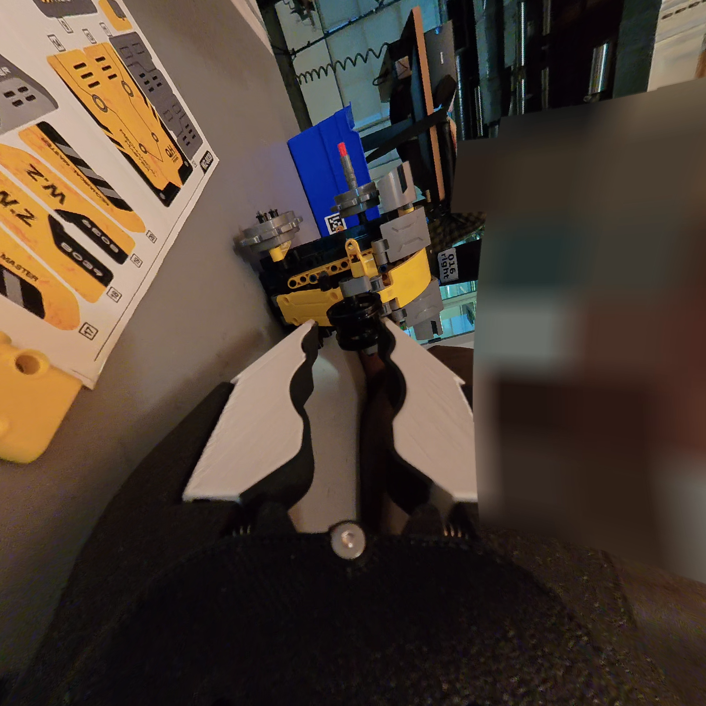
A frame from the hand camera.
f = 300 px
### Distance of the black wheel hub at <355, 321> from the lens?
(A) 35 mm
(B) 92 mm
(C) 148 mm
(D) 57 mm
(C)

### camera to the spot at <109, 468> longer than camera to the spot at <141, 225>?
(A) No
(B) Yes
(A)

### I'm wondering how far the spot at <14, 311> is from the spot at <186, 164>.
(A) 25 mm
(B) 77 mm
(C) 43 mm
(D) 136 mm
(D)

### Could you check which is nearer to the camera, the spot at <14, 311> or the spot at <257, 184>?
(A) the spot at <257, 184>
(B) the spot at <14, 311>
(B)

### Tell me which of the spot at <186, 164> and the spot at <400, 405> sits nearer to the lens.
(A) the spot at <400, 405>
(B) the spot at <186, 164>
(A)

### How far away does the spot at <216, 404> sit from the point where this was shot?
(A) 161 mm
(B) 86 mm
(B)

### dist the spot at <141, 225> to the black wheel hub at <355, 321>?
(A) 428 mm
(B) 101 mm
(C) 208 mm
(B)

